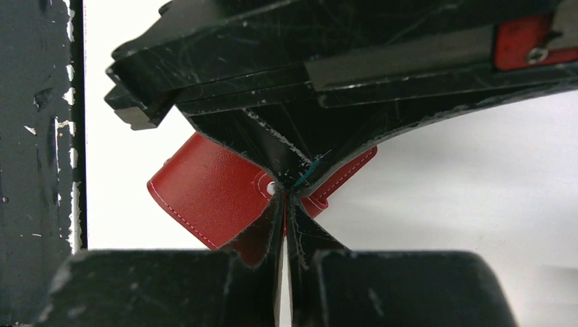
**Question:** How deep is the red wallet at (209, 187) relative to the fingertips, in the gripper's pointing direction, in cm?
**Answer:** 0.8 centimeters

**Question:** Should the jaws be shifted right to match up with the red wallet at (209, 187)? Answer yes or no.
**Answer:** no

